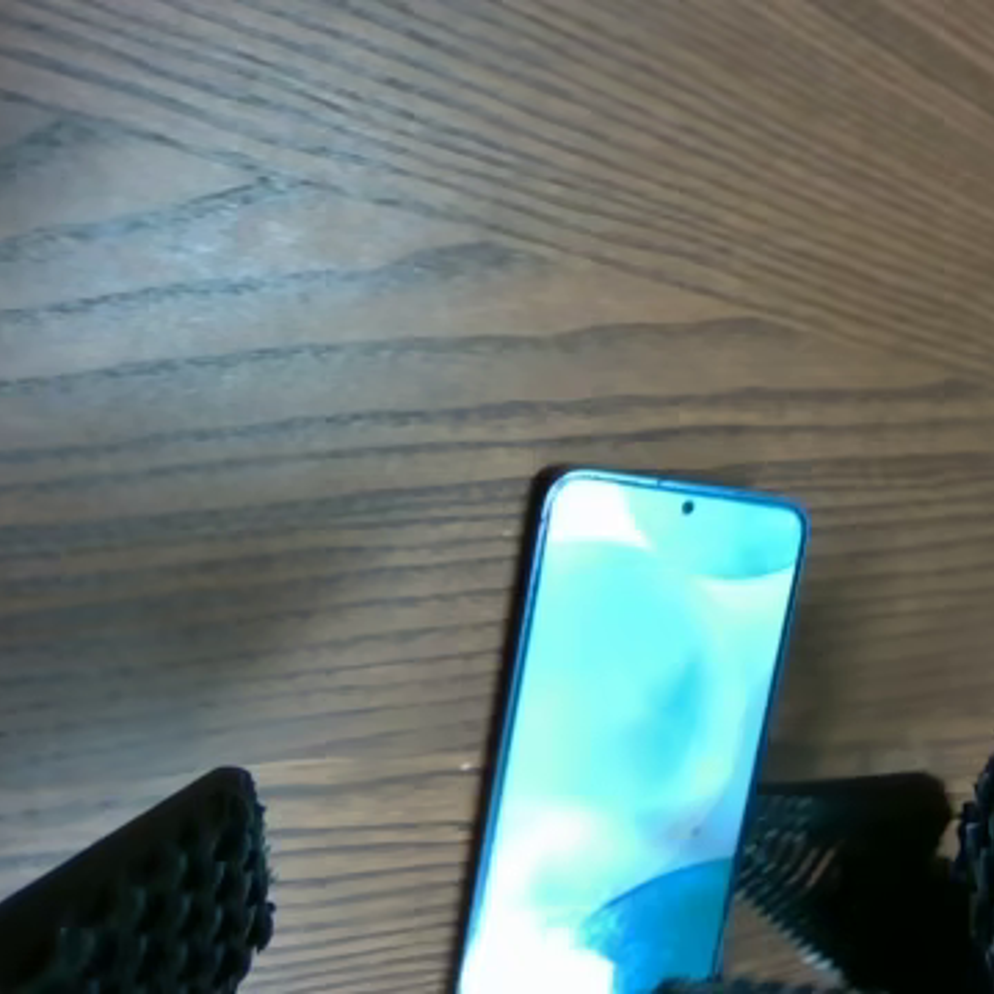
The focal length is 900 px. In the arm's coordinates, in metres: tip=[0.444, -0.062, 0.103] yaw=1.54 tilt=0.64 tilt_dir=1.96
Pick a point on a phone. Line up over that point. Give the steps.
Phone: at (661, 581)
Going straight down, the gripper lands at: (288, 566)
Gap right in the image ≈ 0.091 m
Gap up in the image ≈ -0.015 m
Image right, in the arm's axes = (cos(yaw), sin(yaw)) = (cos(1.54), sin(1.54)) = (0.031, 1.000)
Image up, in the arm's axes = (-sin(yaw), cos(yaw)) = (-1.000, 0.031)
Move = gap right × image right + gap up × image up = 0.091 × (0.031, 1.000) + (-0.015) × (-1.000, 0.031) = (0.018, 0.091) m
Target = tip + move = (0.444, -0.062) + (0.018, 0.091) = (0.462, 0.029) m
Length of the move = √(0.018² + 0.091²) = 0.093 m
Already lined up (within 0.02 m)? 0.093 ≥ 0.02, so no
